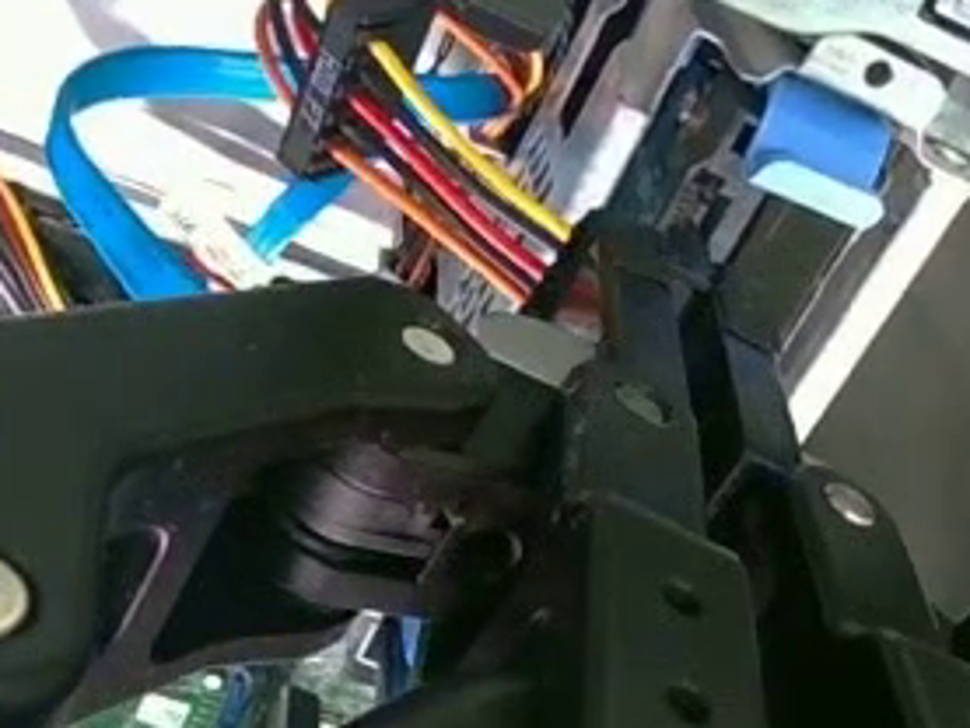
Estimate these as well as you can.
Question: how far away is the blue carrier at pixel (803, 145) from the camera in this shot
Answer: 16.4 centimetres

Question: What's the minimum gripper opening that fits around the blue carrier at pixel (803, 145)?
Answer: 1.7 centimetres

